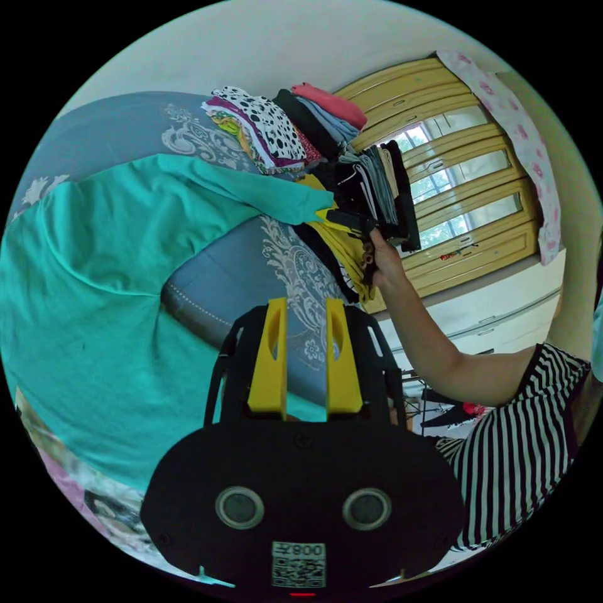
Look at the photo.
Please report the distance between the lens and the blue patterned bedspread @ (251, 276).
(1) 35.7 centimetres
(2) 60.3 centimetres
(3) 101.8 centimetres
1
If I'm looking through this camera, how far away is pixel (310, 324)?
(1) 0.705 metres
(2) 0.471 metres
2
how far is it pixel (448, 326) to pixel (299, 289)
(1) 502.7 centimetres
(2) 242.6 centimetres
2
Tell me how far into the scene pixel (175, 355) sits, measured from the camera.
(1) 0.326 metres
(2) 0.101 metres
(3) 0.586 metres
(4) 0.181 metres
4
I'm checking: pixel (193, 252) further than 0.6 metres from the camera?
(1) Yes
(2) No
2
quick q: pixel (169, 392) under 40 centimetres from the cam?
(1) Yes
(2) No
1
